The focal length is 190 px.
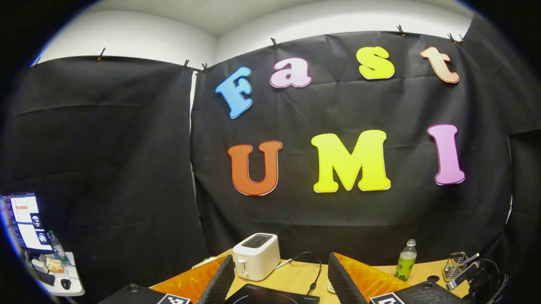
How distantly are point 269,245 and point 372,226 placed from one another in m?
0.443

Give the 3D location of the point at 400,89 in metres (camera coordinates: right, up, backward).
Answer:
(0.585, 0.357, -0.681)

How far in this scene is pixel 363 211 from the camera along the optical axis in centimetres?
68.0

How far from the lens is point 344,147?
761mm

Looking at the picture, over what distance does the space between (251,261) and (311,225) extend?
34.4cm

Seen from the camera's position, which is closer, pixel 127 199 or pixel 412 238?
pixel 412 238

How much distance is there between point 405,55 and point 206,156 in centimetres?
129.4

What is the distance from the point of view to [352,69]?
78.4cm

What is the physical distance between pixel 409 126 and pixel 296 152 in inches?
21.11

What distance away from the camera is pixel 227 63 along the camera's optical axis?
3.725 feet

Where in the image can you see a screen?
(25,220)

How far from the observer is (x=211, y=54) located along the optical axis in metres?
1.655

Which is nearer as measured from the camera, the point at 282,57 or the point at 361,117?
the point at 361,117

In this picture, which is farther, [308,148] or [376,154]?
[308,148]

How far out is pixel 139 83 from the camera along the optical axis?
2.876ft

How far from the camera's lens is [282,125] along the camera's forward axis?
90.5 centimetres

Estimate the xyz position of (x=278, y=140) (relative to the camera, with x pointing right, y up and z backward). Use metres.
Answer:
(0.039, 0.065, -0.905)

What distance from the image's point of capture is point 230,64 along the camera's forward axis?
112.2cm
